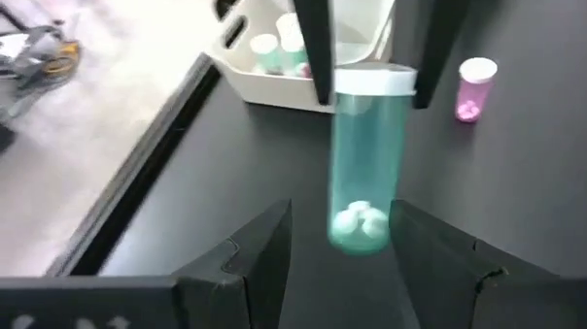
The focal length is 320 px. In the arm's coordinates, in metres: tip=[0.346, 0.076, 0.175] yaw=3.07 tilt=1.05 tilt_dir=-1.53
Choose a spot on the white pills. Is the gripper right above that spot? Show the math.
White pills: at (368, 222)
Going straight down, the gripper lands at: (342, 212)
Error right in the picture ≈ 0.008 m
Error up in the picture ≈ -0.002 m
Picture right, in the arm's axes = (cos(yaw), sin(yaw)) = (cos(3.07), sin(3.07)) = (-0.997, 0.072)
Picture up, in the arm's axes = (-sin(yaw), cos(yaw)) = (-0.072, -0.997)
Move = error right * picture right + error up * picture up = 0.008 * (-0.997, 0.072) + (-0.002) * (-0.072, -0.997) = (-0.008, 0.003) m
Target = tip + move = (0.346, 0.076) + (-0.008, 0.003) = (0.338, 0.079) m
Distance to move = sqrt((-0.008)^2 + 0.003^2) = 0.009 m
Lined up (within 0.02 m)? 0.009 < 0.02, so yes
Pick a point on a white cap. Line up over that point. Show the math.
White cap: at (375, 81)
Going straight down, the gripper lands at: (342, 212)
Error right in the picture ≈ 0.016 m
Error up in the picture ≈ 0.018 m
Picture right, in the arm's axes = (cos(yaw), sin(yaw)) = (cos(3.07), sin(3.07)) = (-0.997, 0.072)
Picture up, in the arm's axes = (-sin(yaw), cos(yaw)) = (-0.072, -0.997)
Move = error right * picture right + error up * picture up = 0.016 * (-0.997, 0.072) + 0.018 * (-0.072, -0.997) = (-0.017, -0.017) m
Target = tip + move = (0.346, 0.076) + (-0.017, -0.017) = (0.329, 0.059) m
Distance to move = sqrt((-0.017)^2 + (-0.017)^2) = 0.024 m
Lined up already (within 0.02 m)? 0.024 >= 0.02, so no
